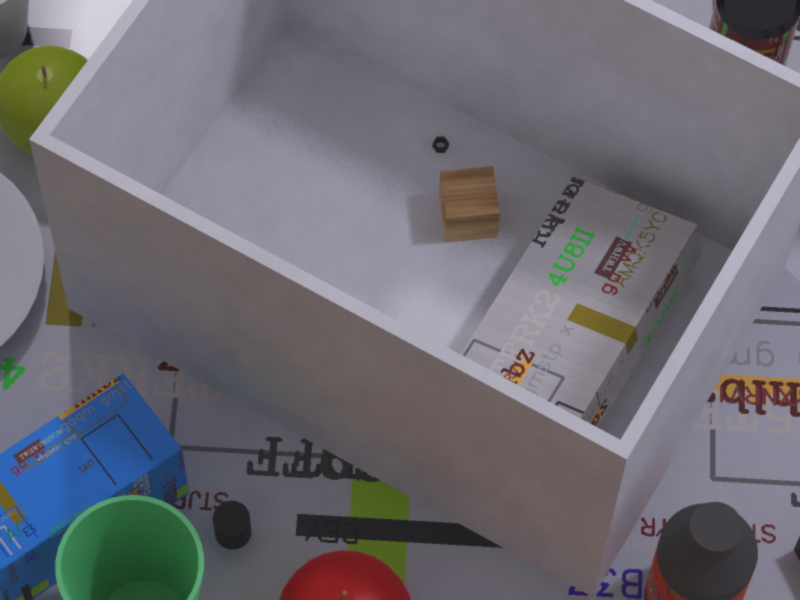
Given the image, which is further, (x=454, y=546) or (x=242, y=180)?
(x=242, y=180)

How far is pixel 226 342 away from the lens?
1551 mm

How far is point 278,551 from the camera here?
5.194 feet

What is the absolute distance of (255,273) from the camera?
1.439m

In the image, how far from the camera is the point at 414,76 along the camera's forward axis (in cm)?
171.1

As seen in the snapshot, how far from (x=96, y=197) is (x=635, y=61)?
0.333 metres

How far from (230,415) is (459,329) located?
15.5 centimetres

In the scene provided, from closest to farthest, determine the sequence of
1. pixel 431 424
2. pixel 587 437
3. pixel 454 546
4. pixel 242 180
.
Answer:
pixel 587 437 < pixel 431 424 < pixel 454 546 < pixel 242 180

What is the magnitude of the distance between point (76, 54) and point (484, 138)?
271 mm

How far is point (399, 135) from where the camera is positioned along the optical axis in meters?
1.708

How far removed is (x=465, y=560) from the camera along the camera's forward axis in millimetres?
1582

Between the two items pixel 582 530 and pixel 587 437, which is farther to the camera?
pixel 582 530

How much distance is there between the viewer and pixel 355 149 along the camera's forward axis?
67.03 inches

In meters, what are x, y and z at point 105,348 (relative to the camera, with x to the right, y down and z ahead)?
(-0.186, 0.031, 1.641)

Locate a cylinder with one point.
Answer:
(232, 525)

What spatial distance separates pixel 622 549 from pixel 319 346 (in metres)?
0.247

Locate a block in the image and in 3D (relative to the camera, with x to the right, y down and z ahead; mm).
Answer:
[469,204], at (44, -61, 1647)

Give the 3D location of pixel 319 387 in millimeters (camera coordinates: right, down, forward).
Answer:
(-47, 52, 1530)

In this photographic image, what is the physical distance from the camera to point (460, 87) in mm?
1689
